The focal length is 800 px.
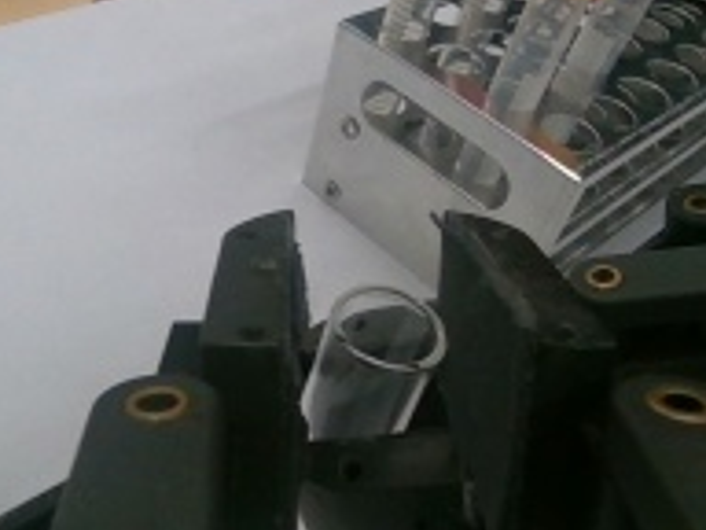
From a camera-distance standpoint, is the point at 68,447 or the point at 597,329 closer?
the point at 597,329

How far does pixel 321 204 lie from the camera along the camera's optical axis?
0.32 meters

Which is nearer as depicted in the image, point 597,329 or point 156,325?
point 597,329

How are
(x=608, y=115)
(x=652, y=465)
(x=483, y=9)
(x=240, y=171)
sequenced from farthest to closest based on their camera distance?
(x=240, y=171)
(x=483, y=9)
(x=608, y=115)
(x=652, y=465)

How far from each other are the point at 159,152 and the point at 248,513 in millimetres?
260

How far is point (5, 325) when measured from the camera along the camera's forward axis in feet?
0.80

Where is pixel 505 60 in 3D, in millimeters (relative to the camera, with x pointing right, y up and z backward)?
(47, 63, -253)

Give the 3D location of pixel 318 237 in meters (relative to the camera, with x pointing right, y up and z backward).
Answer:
(-0.014, 0.011, -0.307)

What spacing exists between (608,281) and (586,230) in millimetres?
162

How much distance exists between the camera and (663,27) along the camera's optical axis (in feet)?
1.06

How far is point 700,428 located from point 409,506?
3.7 centimetres

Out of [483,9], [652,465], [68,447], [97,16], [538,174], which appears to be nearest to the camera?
[652,465]

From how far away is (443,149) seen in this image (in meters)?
0.28

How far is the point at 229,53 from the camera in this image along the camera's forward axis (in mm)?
385

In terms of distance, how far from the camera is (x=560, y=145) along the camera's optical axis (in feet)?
0.82

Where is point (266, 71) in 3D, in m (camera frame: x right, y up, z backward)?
(-0.042, 0.093, -0.381)

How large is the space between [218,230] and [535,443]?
0.23m

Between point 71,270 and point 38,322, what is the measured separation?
0.083ft

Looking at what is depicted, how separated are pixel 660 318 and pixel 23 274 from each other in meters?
0.21

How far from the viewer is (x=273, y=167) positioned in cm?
33.1

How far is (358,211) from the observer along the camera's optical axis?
0.31m

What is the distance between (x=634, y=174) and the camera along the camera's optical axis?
10.79 inches
